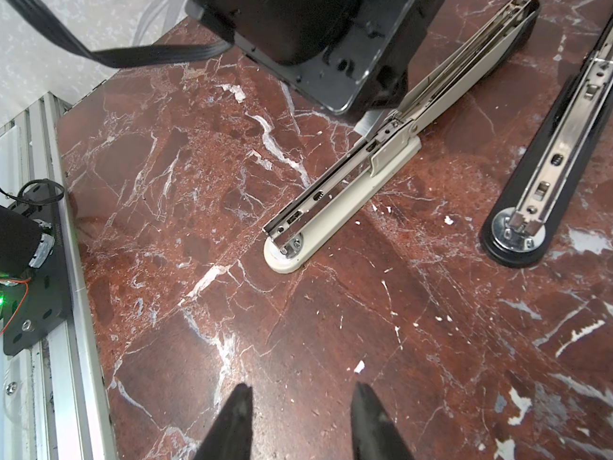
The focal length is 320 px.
Measured from the camera, the spot at pixel (x=22, y=99) is 51 centimetres away.
Measured from the camera, the closer of the spot at pixel (x=13, y=320) and the spot at pixel (x=306, y=239) is the spot at pixel (x=306, y=239).
In this photo, of the spot at pixel (x=308, y=195) and the spot at pixel (x=168, y=88), the more distant one is the spot at pixel (x=168, y=88).
